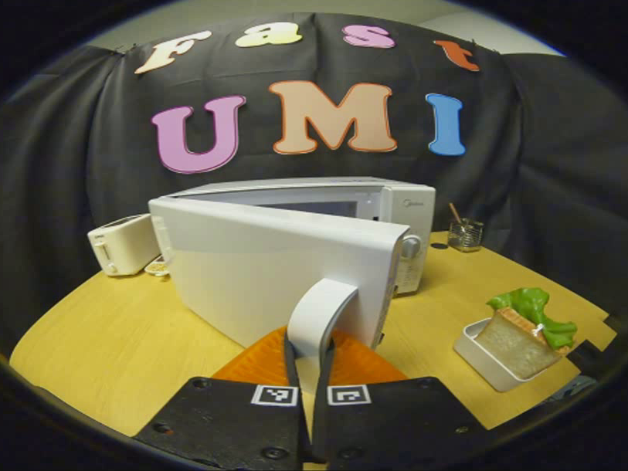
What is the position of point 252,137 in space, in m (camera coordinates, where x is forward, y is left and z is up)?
(0.612, 0.166, 0.306)

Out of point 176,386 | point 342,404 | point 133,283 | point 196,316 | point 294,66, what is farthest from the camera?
point 294,66

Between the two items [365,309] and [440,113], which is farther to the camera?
[440,113]

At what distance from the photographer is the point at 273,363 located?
3.86 inches

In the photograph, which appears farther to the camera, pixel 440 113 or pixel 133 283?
pixel 440 113

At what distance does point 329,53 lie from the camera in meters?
0.563

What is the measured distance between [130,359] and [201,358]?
116mm

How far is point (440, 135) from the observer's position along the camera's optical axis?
0.673 metres

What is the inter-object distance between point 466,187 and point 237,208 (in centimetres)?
82.2

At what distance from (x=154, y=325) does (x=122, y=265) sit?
0.265 m

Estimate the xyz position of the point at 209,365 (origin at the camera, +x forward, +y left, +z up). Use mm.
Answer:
(253, 133, -188)

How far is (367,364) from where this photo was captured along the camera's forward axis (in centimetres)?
9.9

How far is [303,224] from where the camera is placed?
14.3cm

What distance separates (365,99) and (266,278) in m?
0.685

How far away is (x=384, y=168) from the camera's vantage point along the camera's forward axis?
68.9cm

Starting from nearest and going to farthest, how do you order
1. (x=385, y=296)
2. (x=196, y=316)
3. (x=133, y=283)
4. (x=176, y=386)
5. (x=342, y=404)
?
(x=342, y=404) < (x=385, y=296) < (x=176, y=386) < (x=196, y=316) < (x=133, y=283)

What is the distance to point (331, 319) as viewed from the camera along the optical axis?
118 mm

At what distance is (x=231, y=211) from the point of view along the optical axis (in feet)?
0.588

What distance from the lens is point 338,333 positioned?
135mm

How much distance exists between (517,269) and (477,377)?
452 millimetres

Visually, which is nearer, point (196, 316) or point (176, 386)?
point (176, 386)

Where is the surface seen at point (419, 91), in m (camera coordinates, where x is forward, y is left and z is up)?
(0.621, -0.345, 0.535)

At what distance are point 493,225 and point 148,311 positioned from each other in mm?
1158
